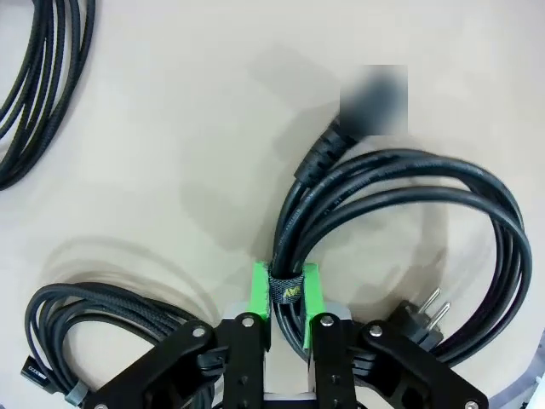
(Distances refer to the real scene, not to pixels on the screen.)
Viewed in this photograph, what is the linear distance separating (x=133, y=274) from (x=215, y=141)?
0.084 meters

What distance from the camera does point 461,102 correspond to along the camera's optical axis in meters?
0.140

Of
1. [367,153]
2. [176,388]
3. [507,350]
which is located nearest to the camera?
[176,388]

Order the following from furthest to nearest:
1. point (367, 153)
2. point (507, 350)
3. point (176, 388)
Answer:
point (507, 350) → point (367, 153) → point (176, 388)

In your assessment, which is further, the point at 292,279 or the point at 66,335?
the point at 66,335

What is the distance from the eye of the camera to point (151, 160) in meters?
0.136

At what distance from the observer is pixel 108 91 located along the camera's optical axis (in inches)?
4.88

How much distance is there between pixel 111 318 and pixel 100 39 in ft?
0.496

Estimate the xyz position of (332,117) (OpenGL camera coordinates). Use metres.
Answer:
(0.027, 0.044, -0.138)

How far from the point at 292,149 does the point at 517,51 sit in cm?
16.5

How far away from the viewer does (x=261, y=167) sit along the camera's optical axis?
0.466 ft

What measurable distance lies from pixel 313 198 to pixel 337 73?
61 millimetres

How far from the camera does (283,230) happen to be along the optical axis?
0.130 meters

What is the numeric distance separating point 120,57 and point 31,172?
0.079 metres

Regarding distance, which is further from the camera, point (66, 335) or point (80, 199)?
point (66, 335)

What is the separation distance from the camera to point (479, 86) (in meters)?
0.138

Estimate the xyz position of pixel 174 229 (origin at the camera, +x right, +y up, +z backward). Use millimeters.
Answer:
(-49, -9, -147)

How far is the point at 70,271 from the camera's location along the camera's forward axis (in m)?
0.148

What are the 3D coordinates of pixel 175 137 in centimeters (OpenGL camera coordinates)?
(-4.5, 3.4, -13.4)

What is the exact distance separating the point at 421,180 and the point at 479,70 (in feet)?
0.253

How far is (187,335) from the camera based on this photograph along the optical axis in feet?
0.316

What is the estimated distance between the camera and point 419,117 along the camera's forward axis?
0.462ft
